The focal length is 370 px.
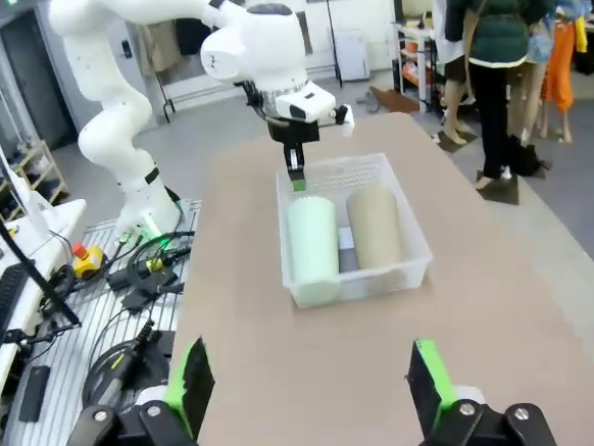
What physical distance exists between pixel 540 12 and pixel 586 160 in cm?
122.1

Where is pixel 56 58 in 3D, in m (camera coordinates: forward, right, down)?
(3.317, -2.737, -1.895)

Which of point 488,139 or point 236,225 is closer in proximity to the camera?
point 236,225

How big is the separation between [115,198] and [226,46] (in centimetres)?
269.5

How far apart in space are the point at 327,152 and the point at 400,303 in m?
0.506

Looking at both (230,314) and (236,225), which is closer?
(230,314)

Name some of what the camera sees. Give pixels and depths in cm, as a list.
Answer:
- brown cup [377,226]: 55.6 cm
- table [508,337]: 44.1 cm
- basket [361,282]: 51.2 cm

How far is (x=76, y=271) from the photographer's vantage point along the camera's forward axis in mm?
898

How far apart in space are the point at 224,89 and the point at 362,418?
13.381 ft

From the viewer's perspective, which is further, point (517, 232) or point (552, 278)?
point (517, 232)

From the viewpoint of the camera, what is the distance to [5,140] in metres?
2.663

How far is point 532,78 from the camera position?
1736 millimetres

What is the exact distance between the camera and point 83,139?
75.3 cm

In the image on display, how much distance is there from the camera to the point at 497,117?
178.7 cm

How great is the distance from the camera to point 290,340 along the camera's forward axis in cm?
51.4

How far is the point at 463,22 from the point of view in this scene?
1581 mm

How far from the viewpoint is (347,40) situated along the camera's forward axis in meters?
3.506

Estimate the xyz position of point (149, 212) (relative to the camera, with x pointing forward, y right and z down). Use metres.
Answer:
(0.949, -0.397, -0.030)
